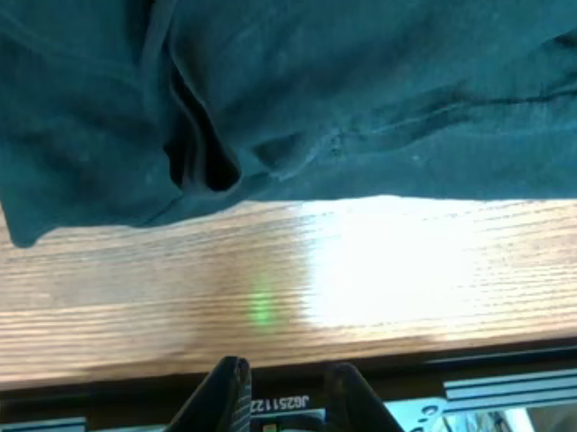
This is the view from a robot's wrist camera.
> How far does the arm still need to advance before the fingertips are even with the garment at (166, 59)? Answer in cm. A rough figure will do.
7
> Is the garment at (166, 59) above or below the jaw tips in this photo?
above
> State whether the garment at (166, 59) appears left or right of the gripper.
left
